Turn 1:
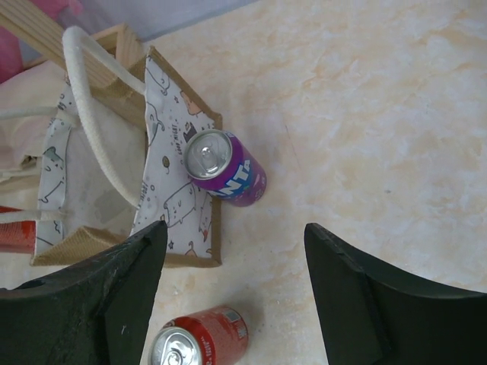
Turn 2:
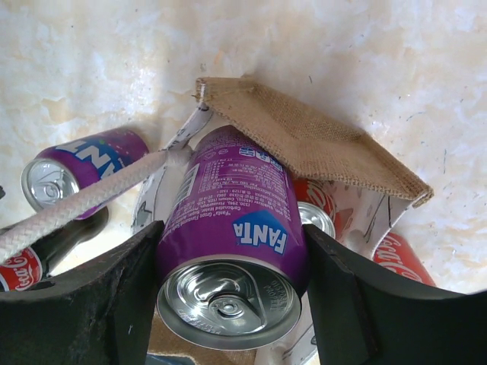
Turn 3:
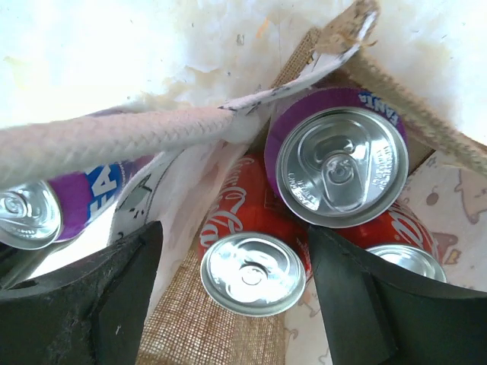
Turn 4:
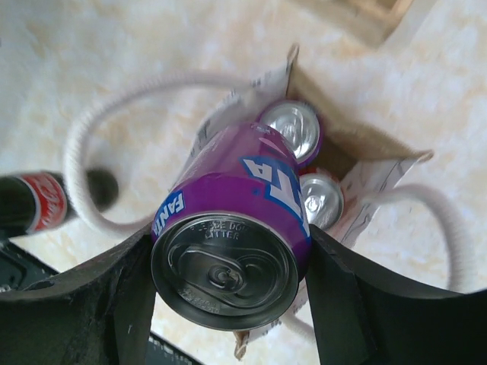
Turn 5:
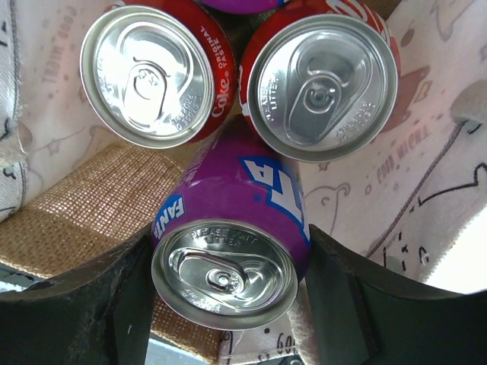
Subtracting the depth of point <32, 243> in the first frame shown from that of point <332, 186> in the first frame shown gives -7.8 cm.
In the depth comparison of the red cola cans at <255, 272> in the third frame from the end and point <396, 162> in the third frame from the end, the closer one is point <396, 162> in the third frame from the end.
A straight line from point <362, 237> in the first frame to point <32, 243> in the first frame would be 46.5 cm long.
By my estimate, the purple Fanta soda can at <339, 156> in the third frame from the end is 12.2 cm from the camera.
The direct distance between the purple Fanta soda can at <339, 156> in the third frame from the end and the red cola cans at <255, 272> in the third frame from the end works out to 6.8 cm.
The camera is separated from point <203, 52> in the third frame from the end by 22.1 cm.
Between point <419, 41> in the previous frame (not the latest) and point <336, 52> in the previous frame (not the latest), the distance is 10.0 cm.
